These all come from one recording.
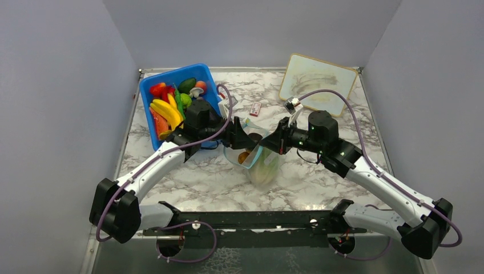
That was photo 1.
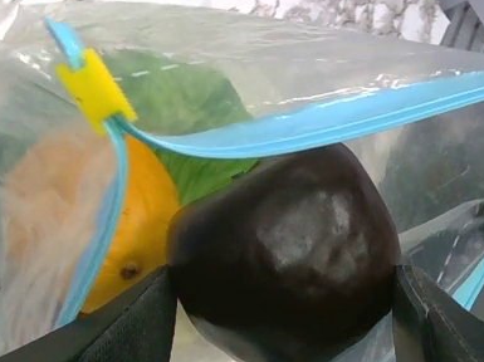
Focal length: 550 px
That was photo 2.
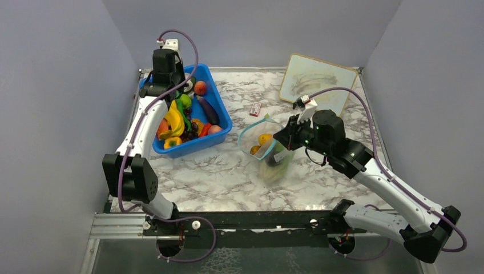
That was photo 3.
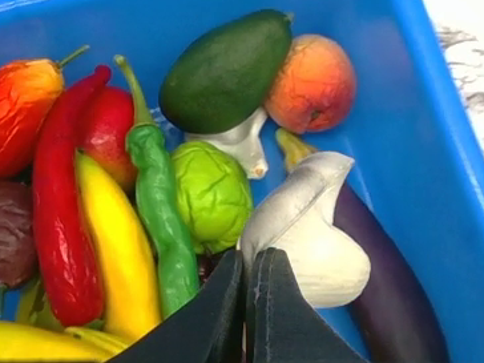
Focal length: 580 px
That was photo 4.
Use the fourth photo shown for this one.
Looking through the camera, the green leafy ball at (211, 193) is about 34 centimeters away.
